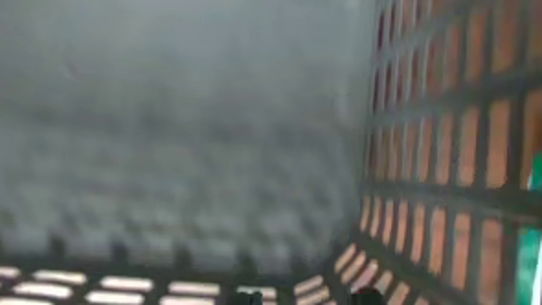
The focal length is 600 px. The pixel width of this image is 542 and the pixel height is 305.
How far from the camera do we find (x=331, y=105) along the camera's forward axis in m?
0.344

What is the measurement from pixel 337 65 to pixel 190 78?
86 millimetres

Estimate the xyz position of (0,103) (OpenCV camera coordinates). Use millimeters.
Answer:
(-154, -28, 352)

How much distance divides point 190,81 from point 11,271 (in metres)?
0.143

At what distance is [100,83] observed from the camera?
351 millimetres

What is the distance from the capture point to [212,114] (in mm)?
349

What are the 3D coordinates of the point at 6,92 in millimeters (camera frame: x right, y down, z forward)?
(-151, -35, 352)

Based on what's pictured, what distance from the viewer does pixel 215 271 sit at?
34.4cm

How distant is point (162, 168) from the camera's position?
0.349m

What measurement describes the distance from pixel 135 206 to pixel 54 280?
0.185 ft

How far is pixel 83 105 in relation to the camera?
35.1 cm

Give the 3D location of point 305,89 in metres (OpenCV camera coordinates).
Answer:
(0.021, -0.037, 0.345)

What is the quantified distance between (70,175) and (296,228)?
0.133 m

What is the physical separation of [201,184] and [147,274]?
0.058 meters

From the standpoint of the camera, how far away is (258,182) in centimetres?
34.6

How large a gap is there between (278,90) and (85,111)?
0.112m

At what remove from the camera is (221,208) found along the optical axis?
346 mm

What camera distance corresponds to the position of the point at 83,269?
13.67 inches
